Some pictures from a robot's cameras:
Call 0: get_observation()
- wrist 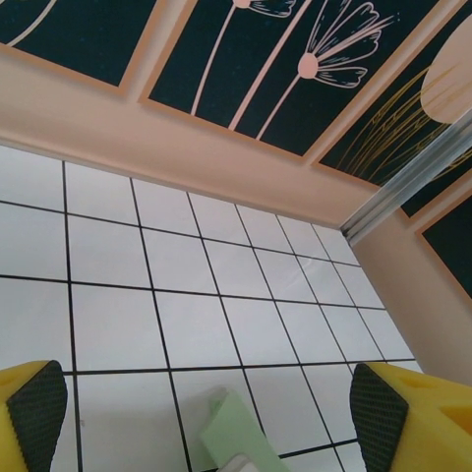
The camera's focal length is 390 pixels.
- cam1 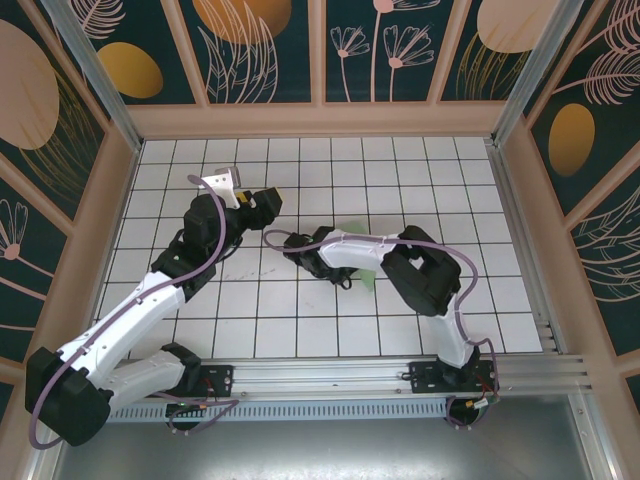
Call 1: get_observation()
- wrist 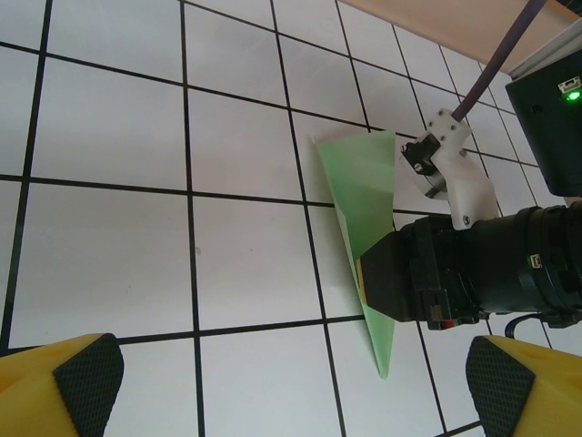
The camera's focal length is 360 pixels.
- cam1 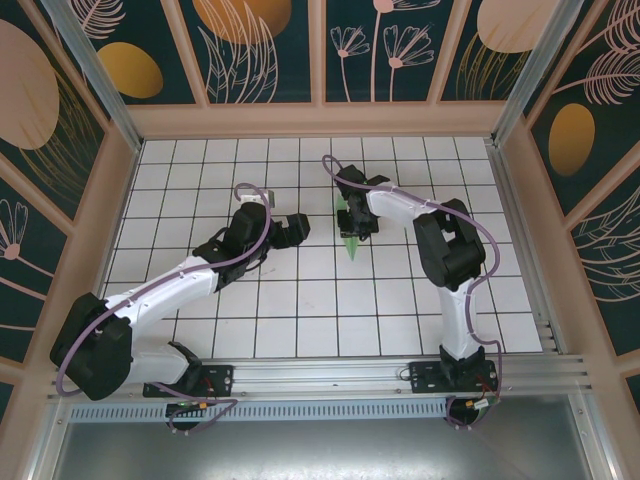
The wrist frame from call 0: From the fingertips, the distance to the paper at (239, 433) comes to 35.3 cm.
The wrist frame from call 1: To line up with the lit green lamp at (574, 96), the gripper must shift right.
